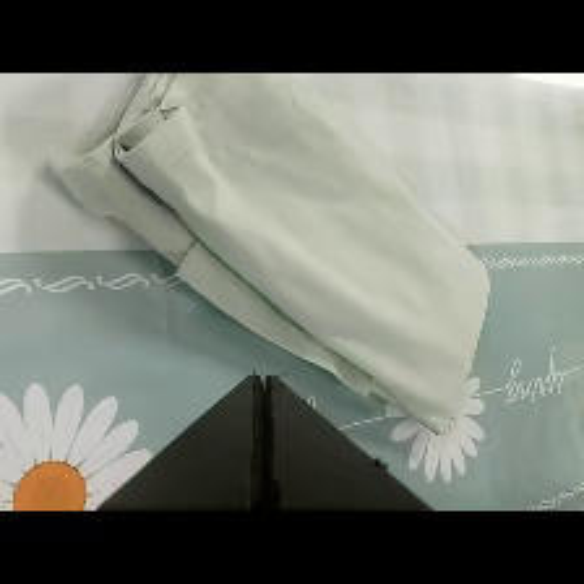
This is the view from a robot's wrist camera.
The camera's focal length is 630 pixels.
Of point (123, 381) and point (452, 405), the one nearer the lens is point (123, 381).
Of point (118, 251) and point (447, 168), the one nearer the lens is point (118, 251).
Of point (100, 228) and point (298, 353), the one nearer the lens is point (100, 228).
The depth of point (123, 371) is 35.7 cm.
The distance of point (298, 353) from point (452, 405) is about 12.3 cm.
